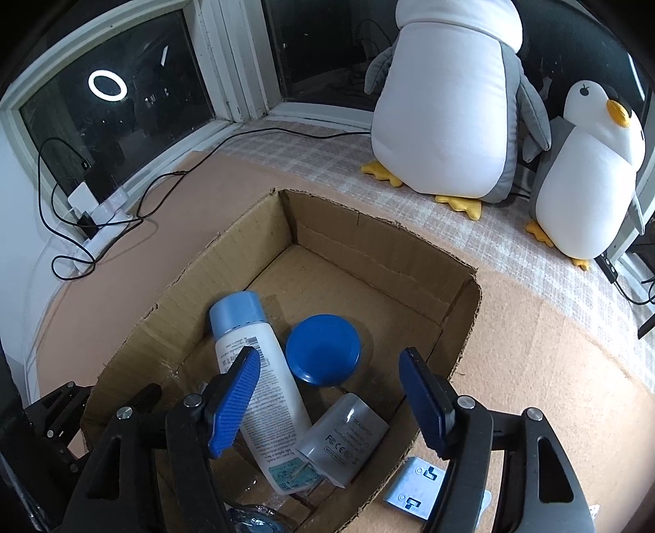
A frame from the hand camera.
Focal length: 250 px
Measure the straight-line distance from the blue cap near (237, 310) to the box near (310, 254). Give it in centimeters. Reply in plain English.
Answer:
From the blue cap near (237, 310) to the box near (310, 254) it is 8.6 centimeters.
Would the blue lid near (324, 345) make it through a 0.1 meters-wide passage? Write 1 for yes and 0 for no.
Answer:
1
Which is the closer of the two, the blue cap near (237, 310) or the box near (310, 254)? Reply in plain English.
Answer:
Between the blue cap near (237, 310) and the box near (310, 254), the lens is nearest to the blue cap.
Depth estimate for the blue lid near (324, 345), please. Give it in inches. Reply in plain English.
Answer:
The blue lid near (324, 345) lies at roughly 6.4 inches from the camera.
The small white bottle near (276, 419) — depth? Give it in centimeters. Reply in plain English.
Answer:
Looking through the camera, the small white bottle near (276, 419) is about 13.5 centimeters away.
